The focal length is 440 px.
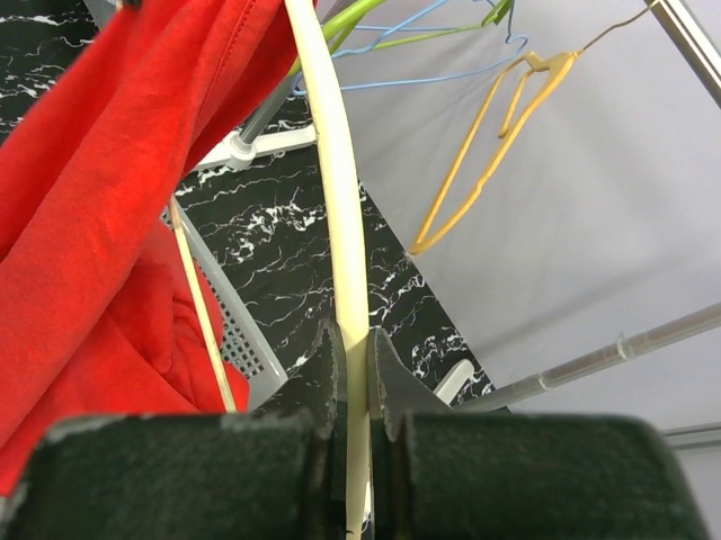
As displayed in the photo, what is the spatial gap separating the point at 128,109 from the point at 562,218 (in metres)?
0.656

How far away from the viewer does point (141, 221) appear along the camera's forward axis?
200mm

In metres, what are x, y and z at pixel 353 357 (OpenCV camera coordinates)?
(-0.003, 0.024, 0.128)

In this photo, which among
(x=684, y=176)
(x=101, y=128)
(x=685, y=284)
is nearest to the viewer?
(x=101, y=128)

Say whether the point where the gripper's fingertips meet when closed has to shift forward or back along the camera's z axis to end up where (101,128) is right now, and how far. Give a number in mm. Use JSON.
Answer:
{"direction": "forward", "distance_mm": 31}

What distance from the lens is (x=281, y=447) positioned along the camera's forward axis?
42mm

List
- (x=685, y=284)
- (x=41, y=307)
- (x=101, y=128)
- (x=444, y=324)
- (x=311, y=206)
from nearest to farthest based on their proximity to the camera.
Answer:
(x=101, y=128) → (x=41, y=307) → (x=685, y=284) → (x=311, y=206) → (x=444, y=324)

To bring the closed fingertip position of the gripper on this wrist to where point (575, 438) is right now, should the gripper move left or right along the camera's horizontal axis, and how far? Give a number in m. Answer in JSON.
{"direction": "right", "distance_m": 0.018}

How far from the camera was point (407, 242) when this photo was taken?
0.891 m

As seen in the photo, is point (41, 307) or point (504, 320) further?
point (504, 320)

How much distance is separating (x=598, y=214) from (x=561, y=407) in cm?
37.4

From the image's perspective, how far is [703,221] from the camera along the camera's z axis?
581 millimetres

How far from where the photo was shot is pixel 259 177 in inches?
29.19

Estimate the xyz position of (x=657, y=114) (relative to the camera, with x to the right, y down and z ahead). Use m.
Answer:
(0.383, -0.211, 0.571)

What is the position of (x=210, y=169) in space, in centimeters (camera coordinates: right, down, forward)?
(-24.2, -16.5, 68.7)

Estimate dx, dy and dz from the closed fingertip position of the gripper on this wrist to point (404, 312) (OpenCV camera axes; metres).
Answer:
(0.076, 0.050, 0.672)

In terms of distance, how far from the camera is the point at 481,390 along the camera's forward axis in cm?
85.9

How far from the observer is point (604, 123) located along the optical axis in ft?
1.999

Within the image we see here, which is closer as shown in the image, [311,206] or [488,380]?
[311,206]

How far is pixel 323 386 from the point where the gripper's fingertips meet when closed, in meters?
0.059

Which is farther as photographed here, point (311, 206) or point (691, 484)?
point (311, 206)

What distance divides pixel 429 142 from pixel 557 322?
0.385m

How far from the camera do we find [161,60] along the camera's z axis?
17.1 cm

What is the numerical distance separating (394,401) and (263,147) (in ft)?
2.389

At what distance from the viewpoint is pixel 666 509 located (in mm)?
30

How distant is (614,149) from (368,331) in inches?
24.52

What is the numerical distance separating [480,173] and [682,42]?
40.0 cm
